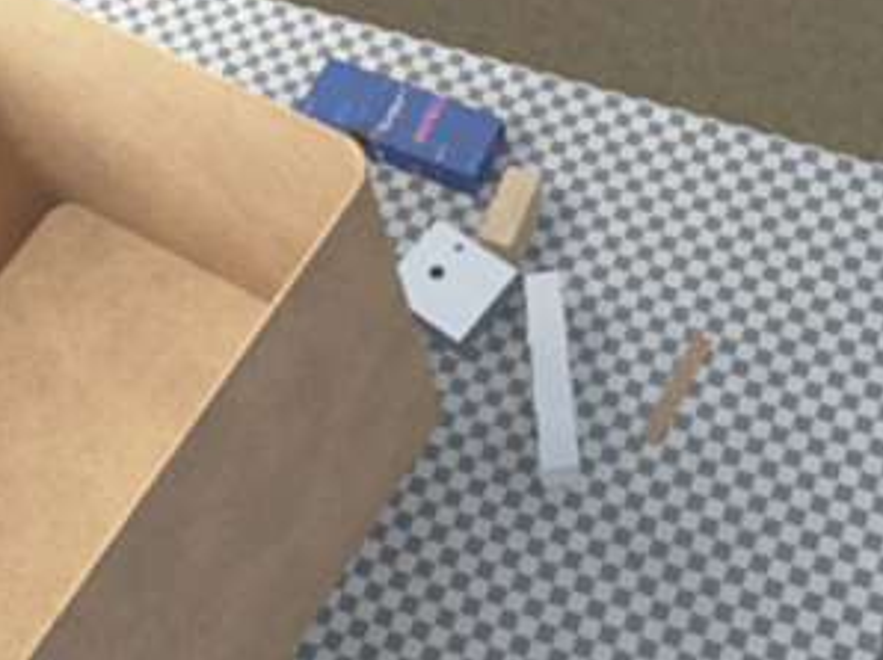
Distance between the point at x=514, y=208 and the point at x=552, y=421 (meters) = 0.15m
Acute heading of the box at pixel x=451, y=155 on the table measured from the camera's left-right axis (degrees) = 26°
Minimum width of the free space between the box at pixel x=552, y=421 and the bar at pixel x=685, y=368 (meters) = 0.04m
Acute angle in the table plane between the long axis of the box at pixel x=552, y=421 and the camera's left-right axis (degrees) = 87°
